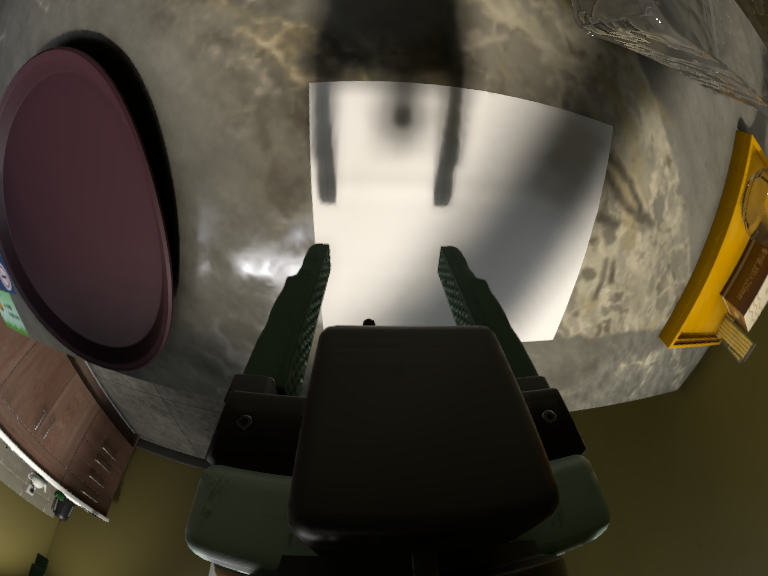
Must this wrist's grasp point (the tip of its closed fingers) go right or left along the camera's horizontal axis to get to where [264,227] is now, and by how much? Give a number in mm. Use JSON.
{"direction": "left", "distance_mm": 83}

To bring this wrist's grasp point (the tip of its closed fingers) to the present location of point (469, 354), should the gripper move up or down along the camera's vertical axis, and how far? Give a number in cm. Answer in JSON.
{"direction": "down", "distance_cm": 2.7}

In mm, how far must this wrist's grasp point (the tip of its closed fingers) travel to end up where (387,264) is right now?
45

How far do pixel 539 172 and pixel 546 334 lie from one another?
6.04 inches

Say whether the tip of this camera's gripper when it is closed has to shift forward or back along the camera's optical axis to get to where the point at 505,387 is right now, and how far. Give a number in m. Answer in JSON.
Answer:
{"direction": "back", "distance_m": 0.129}

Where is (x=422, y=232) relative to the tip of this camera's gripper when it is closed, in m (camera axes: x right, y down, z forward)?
(0.026, -0.021, 0.033)

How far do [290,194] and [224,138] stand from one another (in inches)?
2.39

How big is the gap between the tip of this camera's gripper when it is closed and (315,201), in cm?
6.3

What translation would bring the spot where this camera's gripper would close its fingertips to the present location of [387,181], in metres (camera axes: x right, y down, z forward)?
(0.002, -0.050, 0.014)

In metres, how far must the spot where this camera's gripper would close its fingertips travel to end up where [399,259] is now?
0.045

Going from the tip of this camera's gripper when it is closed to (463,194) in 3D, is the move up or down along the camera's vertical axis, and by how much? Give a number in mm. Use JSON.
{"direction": "up", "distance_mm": 44}

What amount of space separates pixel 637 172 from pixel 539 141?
104 millimetres

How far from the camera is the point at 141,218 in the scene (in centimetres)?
17.8

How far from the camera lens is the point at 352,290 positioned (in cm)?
22.3

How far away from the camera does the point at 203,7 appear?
10.8 cm

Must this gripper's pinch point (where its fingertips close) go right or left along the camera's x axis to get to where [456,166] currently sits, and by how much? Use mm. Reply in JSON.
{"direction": "right", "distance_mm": 46}

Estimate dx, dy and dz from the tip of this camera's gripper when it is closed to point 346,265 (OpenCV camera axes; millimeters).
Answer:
(-27, 1, 45)

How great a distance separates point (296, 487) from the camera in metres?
0.027

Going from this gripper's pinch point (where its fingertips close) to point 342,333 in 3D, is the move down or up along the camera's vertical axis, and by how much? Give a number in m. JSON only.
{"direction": "down", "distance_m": 0.024}

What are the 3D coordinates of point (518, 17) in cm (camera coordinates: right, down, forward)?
(8.5, -17.0, 12.1)
